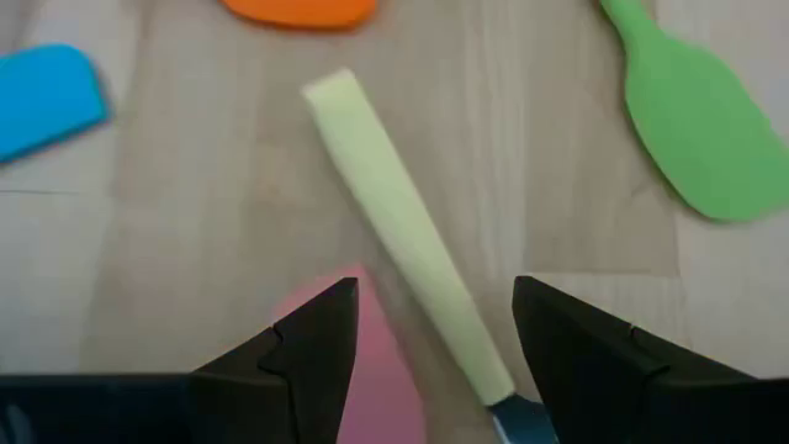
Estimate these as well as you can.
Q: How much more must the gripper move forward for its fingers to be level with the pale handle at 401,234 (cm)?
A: 1.8 centimeters
